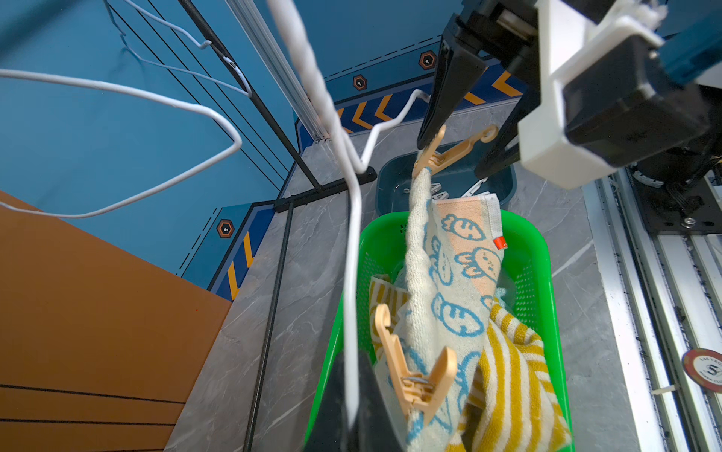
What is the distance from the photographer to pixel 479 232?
0.34 metres

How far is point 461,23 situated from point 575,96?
0.10 metres

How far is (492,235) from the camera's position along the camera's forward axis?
34.0cm

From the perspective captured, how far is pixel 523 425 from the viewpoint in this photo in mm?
217

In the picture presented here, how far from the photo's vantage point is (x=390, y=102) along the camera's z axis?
77.2 centimetres

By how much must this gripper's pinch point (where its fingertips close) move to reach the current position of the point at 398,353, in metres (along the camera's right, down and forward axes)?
(0.023, 0.013, 0.035)

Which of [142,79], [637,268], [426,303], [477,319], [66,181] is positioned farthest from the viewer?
[142,79]

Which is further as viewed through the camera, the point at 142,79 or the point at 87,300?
the point at 142,79

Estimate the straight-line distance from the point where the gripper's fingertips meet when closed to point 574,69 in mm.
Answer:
138

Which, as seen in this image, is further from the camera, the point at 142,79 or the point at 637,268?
the point at 142,79

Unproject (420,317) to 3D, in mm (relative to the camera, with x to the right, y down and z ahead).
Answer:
(41, 55, 156)

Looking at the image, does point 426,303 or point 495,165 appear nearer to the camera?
point 426,303

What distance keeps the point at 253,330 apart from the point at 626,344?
61.5cm

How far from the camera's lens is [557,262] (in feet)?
1.26

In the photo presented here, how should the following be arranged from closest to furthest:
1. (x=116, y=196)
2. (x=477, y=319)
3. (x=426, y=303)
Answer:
(x=426, y=303) → (x=477, y=319) → (x=116, y=196)

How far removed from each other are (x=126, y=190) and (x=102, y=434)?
38.4cm

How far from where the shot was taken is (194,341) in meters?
0.55

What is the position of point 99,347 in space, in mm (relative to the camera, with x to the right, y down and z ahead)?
(-421, 195, 418)

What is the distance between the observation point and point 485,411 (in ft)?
0.75

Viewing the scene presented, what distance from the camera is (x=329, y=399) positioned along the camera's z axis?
70mm

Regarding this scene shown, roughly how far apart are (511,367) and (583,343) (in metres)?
0.17

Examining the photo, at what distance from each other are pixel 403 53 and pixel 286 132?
0.41 meters

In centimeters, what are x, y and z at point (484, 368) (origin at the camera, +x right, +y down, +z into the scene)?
(12.3, 12.9, 23.7)

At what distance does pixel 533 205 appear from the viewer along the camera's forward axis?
445 millimetres

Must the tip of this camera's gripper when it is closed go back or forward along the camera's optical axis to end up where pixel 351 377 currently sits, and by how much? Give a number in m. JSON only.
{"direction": "back", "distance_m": 0.023}

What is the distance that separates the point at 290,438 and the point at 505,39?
53.8 centimetres

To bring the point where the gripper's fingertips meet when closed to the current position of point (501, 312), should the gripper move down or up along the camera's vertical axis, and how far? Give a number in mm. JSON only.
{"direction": "down", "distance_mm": 51}
